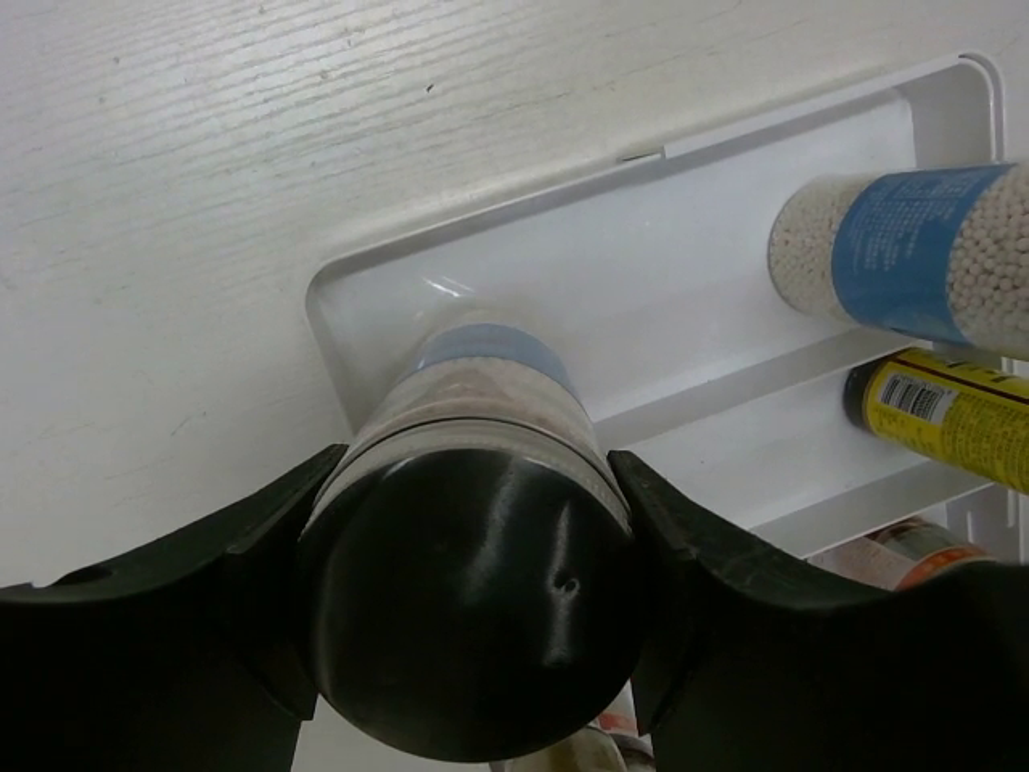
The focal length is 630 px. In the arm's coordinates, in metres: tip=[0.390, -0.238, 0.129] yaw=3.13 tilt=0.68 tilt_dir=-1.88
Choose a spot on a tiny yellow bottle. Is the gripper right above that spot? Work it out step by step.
Tiny yellow bottle: at (959, 414)
Going straight down, the gripper lands at: (479, 463)
Offset right in the picture ≈ 0.194 m
Offset up in the picture ≈ -0.012 m (measured parallel to the ground, though from here the point appears above the landing spot)
Picture right, in the arm's axes = (cos(yaw), sin(yaw)) = (cos(3.13), sin(3.13)) = (-1.000, 0.012)
Picture up, in the arm's axes = (-sin(yaw), cos(yaw)) = (-0.012, -1.000)
Move = offset right * picture right + offset up * picture up = 0.194 * (-1.000, 0.012) + (-0.012) * (-0.012, -1.000) = (-0.194, 0.014) m
Target = tip + move = (0.390, -0.238) + (-0.194, 0.014) = (0.196, -0.224) m
Distance to move = sqrt((-0.194)^2 + 0.014^2) = 0.195 m
Lined up (within 0.02 m)? 0.195 >= 0.02, so no
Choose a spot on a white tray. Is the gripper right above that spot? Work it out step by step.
White tray: at (637, 258)
Going straight down, the gripper lands at: (479, 463)
Offset right in the picture ≈ 0.086 m
Offset up in the picture ≈ 0.044 m
Picture right, in the arm's axes = (cos(yaw), sin(yaw)) = (cos(3.13), sin(3.13)) = (-1.000, 0.012)
Picture up, in the arm's axes = (-sin(yaw), cos(yaw)) = (-0.012, -1.000)
Move = offset right * picture right + offset up * picture up = 0.086 * (-1.000, 0.012) + 0.044 * (-0.012, -1.000) = (-0.087, -0.043) m
Target = tip + move = (0.390, -0.238) + (-0.087, -0.043) = (0.303, -0.281) m
Distance to move = sqrt((-0.087)^2 + (-0.043)^2) = 0.097 m
Lined up (within 0.02 m)? 0.097 >= 0.02, so no
